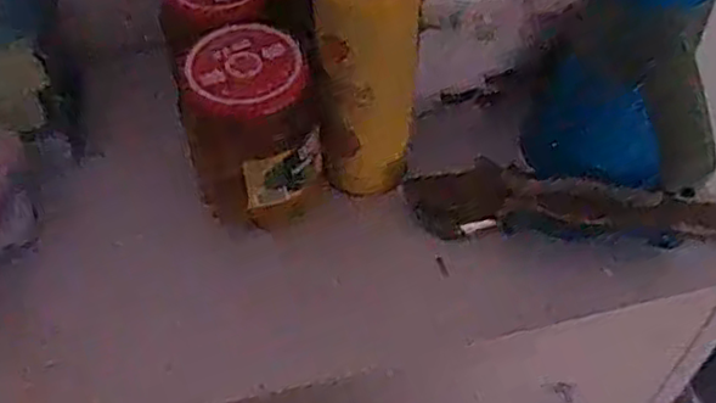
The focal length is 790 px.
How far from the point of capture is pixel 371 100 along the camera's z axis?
540mm

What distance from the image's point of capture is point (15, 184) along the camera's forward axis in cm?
61.1

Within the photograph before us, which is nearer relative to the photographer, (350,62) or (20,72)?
(350,62)

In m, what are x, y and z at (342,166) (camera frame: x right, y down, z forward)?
(-0.012, -0.026, 0.591)

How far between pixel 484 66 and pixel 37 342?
40.6 cm

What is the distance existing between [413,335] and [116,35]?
346mm

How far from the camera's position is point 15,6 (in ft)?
2.012

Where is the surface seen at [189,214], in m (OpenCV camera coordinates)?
(-0.143, 0.011, 0.667)

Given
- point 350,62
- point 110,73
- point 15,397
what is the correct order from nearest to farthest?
point 350,62, point 15,397, point 110,73

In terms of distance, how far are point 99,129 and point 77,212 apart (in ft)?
0.229

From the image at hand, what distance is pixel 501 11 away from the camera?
0.598 meters

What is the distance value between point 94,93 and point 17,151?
0.251 ft

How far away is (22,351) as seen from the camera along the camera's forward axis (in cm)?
59.5

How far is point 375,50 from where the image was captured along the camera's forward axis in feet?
1.720

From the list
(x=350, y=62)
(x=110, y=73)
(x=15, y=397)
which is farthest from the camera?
(x=110, y=73)

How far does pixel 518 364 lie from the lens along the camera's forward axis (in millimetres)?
671

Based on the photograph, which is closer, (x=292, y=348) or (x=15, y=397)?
(x=15, y=397)

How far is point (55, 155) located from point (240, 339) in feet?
0.699

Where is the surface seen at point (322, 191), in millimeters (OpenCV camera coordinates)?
(-27, -7, 604)

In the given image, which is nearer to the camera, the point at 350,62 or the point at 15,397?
the point at 350,62

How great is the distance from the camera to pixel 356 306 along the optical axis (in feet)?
2.113

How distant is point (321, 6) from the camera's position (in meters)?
0.516

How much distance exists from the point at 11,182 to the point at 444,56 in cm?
35.2
